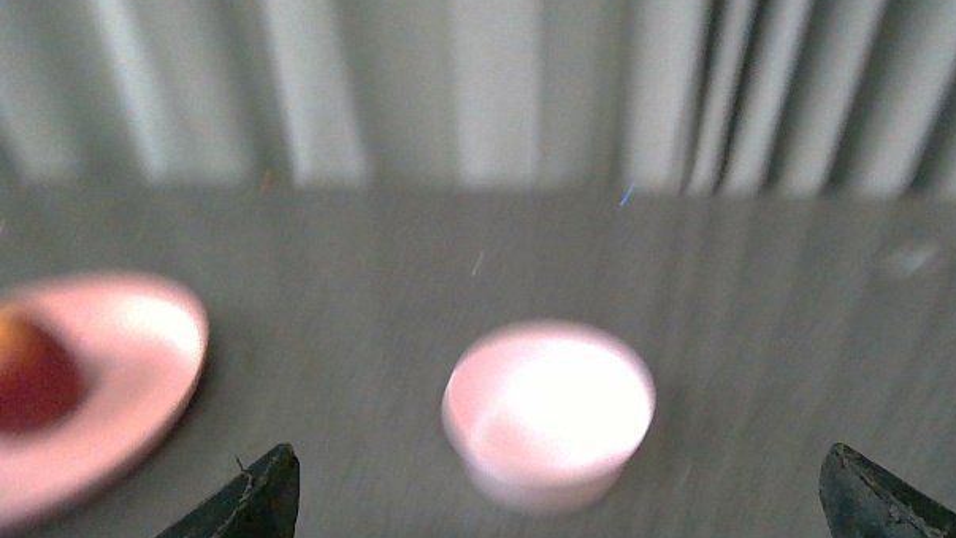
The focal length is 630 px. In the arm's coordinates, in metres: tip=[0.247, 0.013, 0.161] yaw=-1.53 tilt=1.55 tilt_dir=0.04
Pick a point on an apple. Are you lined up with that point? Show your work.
Apple: pixel (32, 378)
Going straight down, the gripper lands: below the picture
Gap right in the picture ~ -0.296 m
Gap up in the picture ~ 0.227 m
Picture right, in the arm's axes = (cos(yaw), sin(yaw)) = (cos(-1.53), sin(-1.53)) = (0.041, -0.999)
Picture up, in the arm's axes = (-sin(yaw), cos(yaw)) = (0.999, 0.041)
Move = gap right * picture right + gap up * picture up = -0.296 * (0.041, -0.999) + 0.227 * (0.999, 0.041) = (0.215, 0.305) m
Target = tip + move = (0.247, 0.013) + (0.215, 0.305) = (0.462, 0.318) m
Length of the move = sqrt(0.215**2 + 0.305**2) = 0.373 m
Lined up (within 0.02 m)? 0.373 >= 0.02, so no
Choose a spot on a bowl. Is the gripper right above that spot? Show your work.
Bowl: pixel (547, 410)
Going straight down, the gripper lands: below the picture
Gap right in the picture ~ 0.015 m
Gap up in the picture ~ 0.255 m
Picture right, in the arm's axes = (cos(yaw), sin(yaw)) = (cos(-1.53), sin(-1.53)) = (0.041, -0.999)
Picture up, in the arm's axes = (-sin(yaw), cos(yaw)) = (0.999, 0.041)
Move = gap right * picture right + gap up * picture up = 0.015 * (0.041, -0.999) + 0.255 * (0.999, 0.041) = (0.255, -0.005) m
Target = tip + move = (0.247, 0.013) + (0.255, -0.005) = (0.502, 0.008) m
Length of the move = sqrt(0.255**2 + (-0.005)**2) = 0.255 m
Lined up (within 0.02 m)? 0.255 >= 0.02, so no
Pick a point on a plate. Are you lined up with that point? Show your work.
Plate: pixel (111, 392)
Going straight down, the gripper lands: below the picture
Gap right in the picture ~ -0.279 m
Gap up in the picture ~ 0.261 m
Picture right, in the arm's axes = (cos(yaw), sin(yaw)) = (cos(-1.53), sin(-1.53)) = (0.041, -0.999)
Picture up, in the arm's axes = (-sin(yaw), cos(yaw)) = (0.999, 0.041)
Move = gap right * picture right + gap up * picture up = -0.279 * (0.041, -0.999) + 0.261 * (0.999, 0.041) = (0.249, 0.289) m
Target = tip + move = (0.247, 0.013) + (0.249, 0.289) = (0.496, 0.302) m
Length of the move = sqrt(0.249**2 + 0.289**2) = 0.381 m
Lined up (within 0.02 m)? 0.381 >= 0.02, so no
